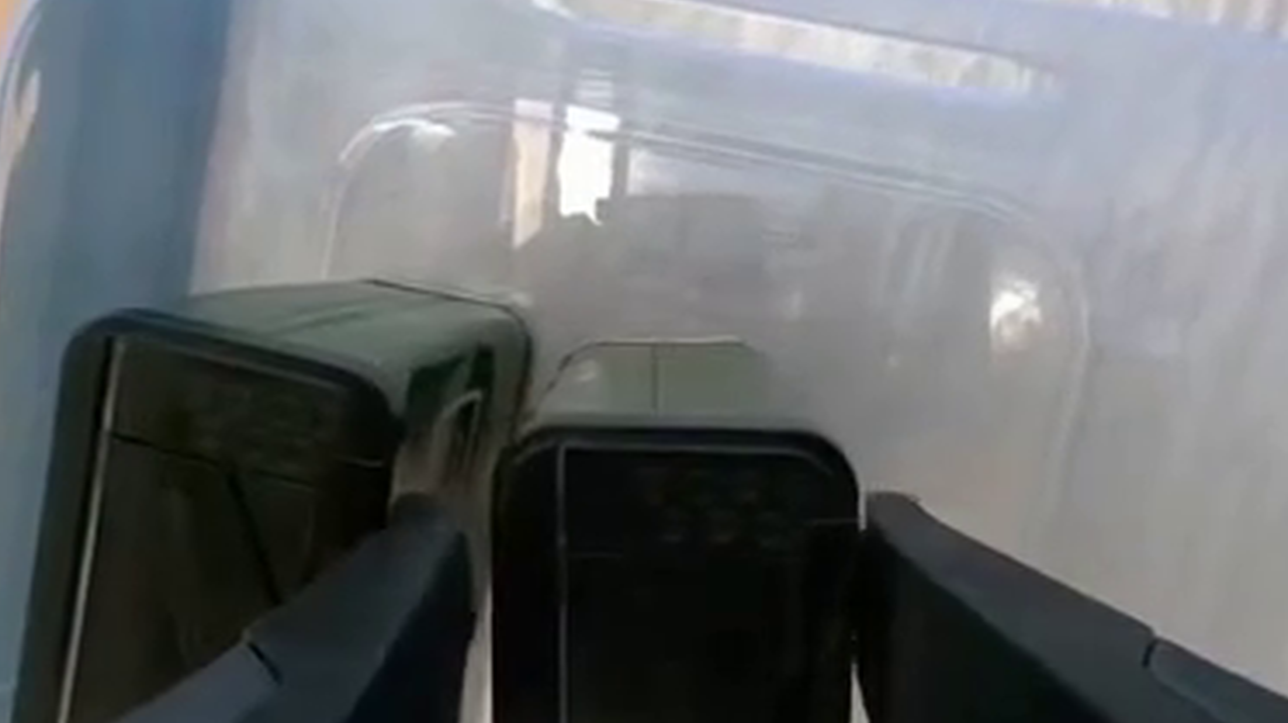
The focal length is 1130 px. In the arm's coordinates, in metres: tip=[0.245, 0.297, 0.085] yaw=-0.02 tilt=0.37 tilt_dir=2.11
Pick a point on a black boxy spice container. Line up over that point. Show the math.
Black boxy spice container: pixel (669, 662)
Where the gripper would land: (653, 557)
Offset right in the picture ≈ 0.003 m
Offset up in the picture ≈ -0.006 m
Picture right, in the arm's axes = (cos(yaw), sin(yaw)) = (cos(-0.02), sin(-0.02)) = (1.000, -0.020)
Picture up, in the arm's axes = (-sin(yaw), cos(yaw)) = (0.020, 1.000)
Move = offset right × picture right + offset up × picture up = 0.003 × (1.000, -0.020) + (-0.006) × (0.020, 1.000) = (0.003, -0.006) m
Goal = tip + move = (0.245, 0.297) + (0.003, -0.006) = (0.248, 0.291) m
Distance to move = √(0.003² + (-0.006)²) = 0.007 m
Lined up before the move (within 0.02 m)? 0.007 < 0.02, so yes
